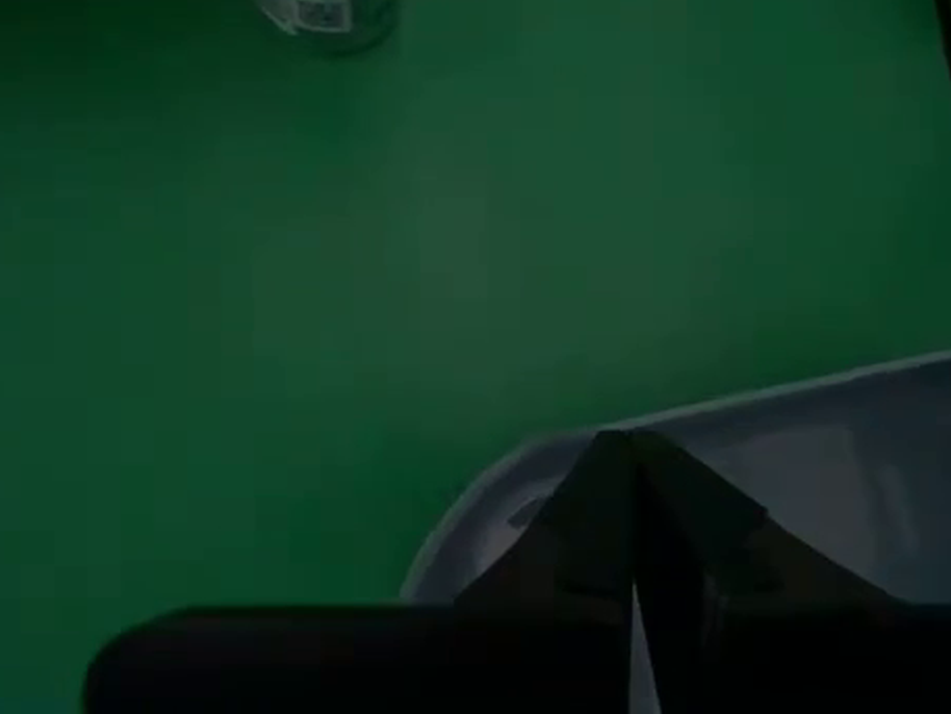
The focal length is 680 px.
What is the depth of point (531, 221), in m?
0.269
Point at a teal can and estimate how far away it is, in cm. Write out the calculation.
Position in the image: (329, 3)
Edge pixels: (263, 9), (398, 9)
Apparent size = 398 - 263 = 135 px
True size ≈ 4.8 cm
Depth = focal length × true size / apparent size = 680 × 4.8 / 135 = 24.2 cm
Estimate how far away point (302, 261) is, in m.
0.246
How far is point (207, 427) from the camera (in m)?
0.233
